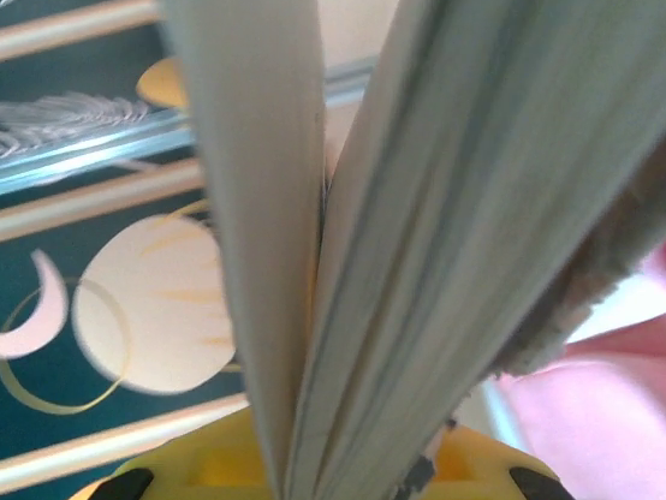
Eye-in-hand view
What is the depth value of the surface at <101, 41> in cm? Reply in plain English.
Answer: About 46.0 cm.
In terms of distance to the camera, which is greater: the surface at <227, 392> or the surface at <144, 41>? Reply in plain English.
Answer: The surface at <227, 392> is farther.
What distance is the surface at <33, 352> from the camera at in cm? Reply in plain English.
Answer: Estimated at 66.6 cm.
Depth estimate for the surface at <158, 385>, please. Give it in cm. Reply in plain English.
Answer: The surface at <158, 385> sits about 67.6 cm away.
Can you tell how far the surface at <626, 415> is from the camera in cm? Reply in plain English.
Answer: 21.6 cm or so.
